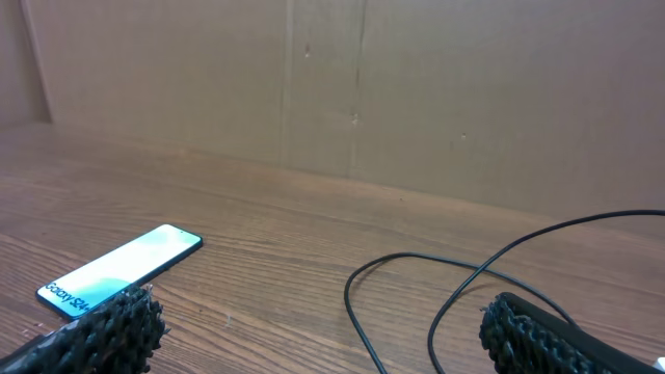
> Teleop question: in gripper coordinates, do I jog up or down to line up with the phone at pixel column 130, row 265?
down
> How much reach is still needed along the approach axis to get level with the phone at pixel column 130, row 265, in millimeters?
239
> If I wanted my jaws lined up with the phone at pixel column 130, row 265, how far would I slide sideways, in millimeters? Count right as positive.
-231
